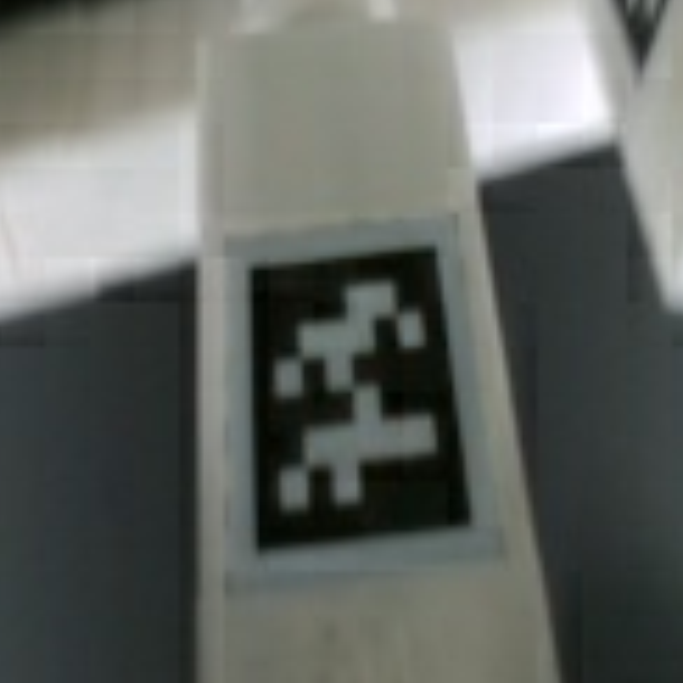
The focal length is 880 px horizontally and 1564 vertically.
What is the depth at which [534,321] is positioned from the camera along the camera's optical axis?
241 mm

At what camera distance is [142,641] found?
278mm

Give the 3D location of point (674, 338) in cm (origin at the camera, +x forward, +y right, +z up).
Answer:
(24.9, 9.3, 0.0)

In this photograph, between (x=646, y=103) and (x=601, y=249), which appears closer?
(x=646, y=103)

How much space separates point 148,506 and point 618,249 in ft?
0.45

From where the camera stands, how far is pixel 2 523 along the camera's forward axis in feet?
0.82

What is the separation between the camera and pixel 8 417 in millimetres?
235

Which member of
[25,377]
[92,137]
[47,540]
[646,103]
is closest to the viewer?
[646,103]

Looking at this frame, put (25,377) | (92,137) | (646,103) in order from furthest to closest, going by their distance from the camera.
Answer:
(25,377)
(92,137)
(646,103)

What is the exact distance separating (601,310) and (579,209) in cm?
2.3

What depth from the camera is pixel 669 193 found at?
0.12m

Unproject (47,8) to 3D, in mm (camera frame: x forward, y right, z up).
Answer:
(190, -63, 40)

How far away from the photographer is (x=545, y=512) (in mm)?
273

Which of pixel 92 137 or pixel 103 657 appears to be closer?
pixel 92 137

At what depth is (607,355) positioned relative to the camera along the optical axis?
0.25 m

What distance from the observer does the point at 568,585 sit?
0.946ft

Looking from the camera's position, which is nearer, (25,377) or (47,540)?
(25,377)

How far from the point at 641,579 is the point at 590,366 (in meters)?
0.06

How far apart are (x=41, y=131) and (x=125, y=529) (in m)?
0.10

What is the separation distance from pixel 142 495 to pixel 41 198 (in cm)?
8.9

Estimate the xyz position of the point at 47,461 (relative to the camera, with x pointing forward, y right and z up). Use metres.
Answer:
(0.243, -0.081, -0.019)

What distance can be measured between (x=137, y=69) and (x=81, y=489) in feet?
0.31

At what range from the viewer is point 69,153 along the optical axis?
0.17 m
